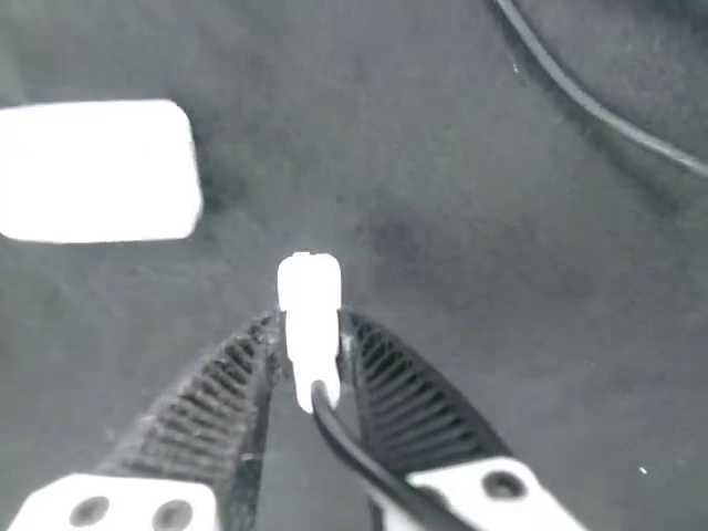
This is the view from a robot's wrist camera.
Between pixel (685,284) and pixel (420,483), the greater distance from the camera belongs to pixel (685,284).
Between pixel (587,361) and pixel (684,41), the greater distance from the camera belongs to pixel (587,361).
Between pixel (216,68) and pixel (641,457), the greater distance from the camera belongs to pixel (641,457).
